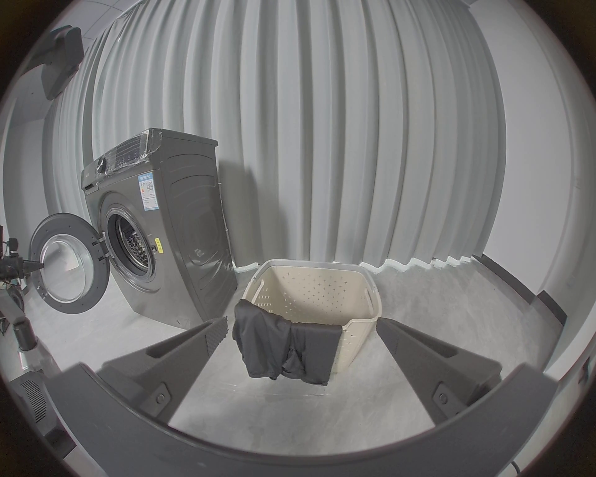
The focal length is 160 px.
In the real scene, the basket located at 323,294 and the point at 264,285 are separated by 24 centimeters, point to point.
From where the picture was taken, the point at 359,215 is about 97 centimeters away.
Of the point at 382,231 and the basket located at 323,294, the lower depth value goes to the basket located at 323,294.
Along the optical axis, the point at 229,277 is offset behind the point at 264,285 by 30 centimeters.
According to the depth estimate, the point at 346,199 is 97 centimeters from the camera.
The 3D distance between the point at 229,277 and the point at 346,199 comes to 84 centimeters.
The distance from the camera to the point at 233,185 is 91 centimeters.
